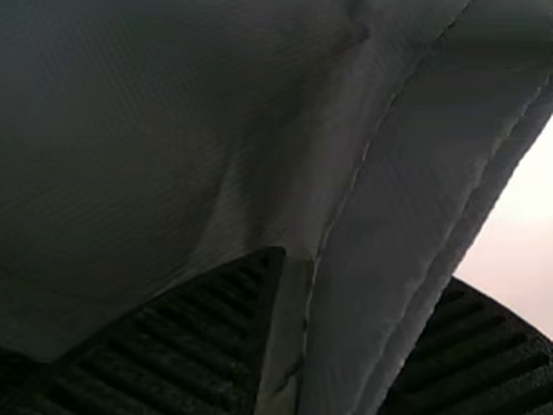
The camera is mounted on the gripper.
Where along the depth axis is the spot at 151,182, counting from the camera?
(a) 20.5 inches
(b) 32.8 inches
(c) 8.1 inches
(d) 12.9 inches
(c)
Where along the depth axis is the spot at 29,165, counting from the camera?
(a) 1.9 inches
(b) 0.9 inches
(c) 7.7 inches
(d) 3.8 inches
(c)
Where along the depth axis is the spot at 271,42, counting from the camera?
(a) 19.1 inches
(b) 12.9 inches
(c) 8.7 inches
(c)
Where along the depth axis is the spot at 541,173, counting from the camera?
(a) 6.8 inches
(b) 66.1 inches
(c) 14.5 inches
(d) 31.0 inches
(c)
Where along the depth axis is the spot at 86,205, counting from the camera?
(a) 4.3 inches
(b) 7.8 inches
(b)
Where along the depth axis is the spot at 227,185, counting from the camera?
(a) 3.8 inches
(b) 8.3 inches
(b)
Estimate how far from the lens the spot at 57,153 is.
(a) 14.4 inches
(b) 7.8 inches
(b)
